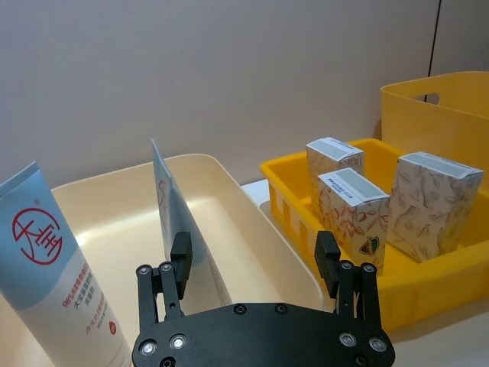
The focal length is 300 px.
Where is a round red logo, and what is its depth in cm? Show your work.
Pixel: (34, 227)
Opposite edges: (25, 208), (52, 262)
Span in the image = √((52 − 25)² + (262 − 208)²) = 60 px
Actual span ≈ 3.8 cm
Depth = focal length × actual span / span in the image = 300 × 3.8 / 60 = 19.0 cm
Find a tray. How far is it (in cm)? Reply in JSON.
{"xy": [109, 209], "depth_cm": 43.1}
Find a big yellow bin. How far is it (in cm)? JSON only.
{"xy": [416, 290], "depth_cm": 22.7}
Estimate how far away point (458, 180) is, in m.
0.254
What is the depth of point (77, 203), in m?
0.411
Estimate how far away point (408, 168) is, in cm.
29.1
